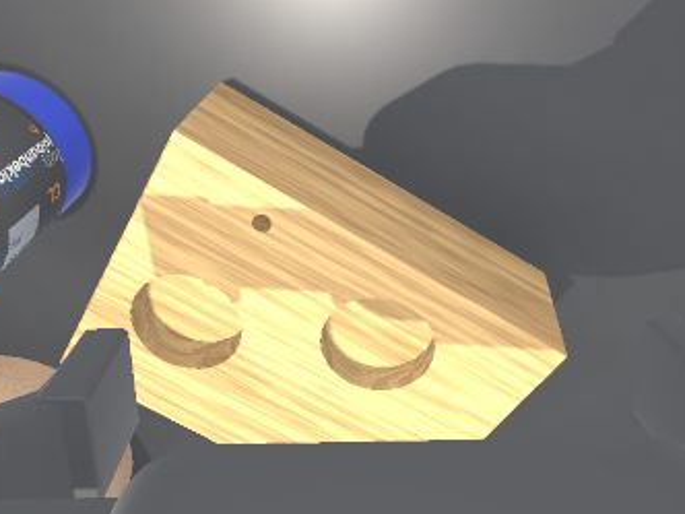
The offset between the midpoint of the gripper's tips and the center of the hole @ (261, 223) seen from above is 3.3 centimeters.
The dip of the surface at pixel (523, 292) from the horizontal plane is 90 deg.
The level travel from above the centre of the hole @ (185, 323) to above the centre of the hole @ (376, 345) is 4.8 centimeters.
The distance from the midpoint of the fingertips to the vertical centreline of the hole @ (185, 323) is 5.4 centimeters.
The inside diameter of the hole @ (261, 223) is 0.5 centimeters.
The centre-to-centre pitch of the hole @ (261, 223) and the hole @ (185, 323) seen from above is 3.6 centimeters.
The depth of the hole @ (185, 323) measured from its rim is 1.2 centimeters.
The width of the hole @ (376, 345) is 2.8 centimeters.
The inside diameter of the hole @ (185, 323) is 2.9 centimeters.
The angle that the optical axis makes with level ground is 59 deg.
